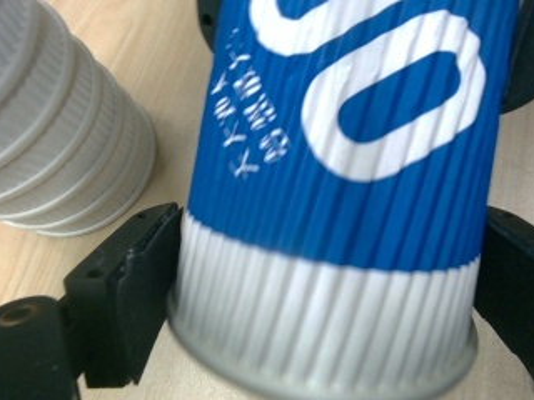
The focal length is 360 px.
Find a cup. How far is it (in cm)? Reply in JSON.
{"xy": [347, 167], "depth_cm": 5.6}
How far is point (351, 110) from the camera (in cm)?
5.3
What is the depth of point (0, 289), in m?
0.164
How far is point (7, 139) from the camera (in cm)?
10.7
